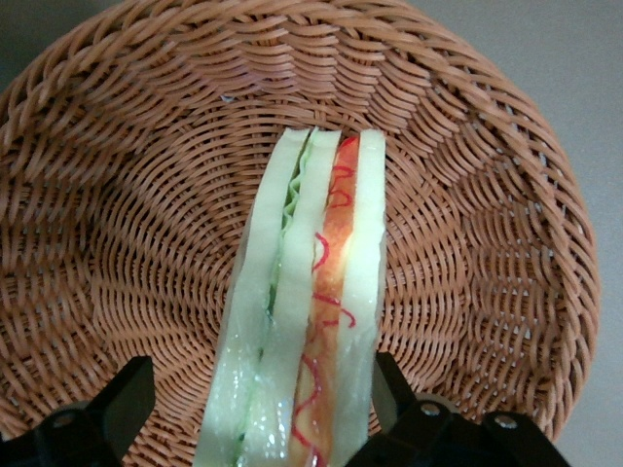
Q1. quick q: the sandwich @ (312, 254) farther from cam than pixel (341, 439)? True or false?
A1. true

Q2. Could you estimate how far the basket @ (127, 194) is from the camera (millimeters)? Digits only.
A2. 205

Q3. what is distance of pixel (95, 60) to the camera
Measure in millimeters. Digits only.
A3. 146

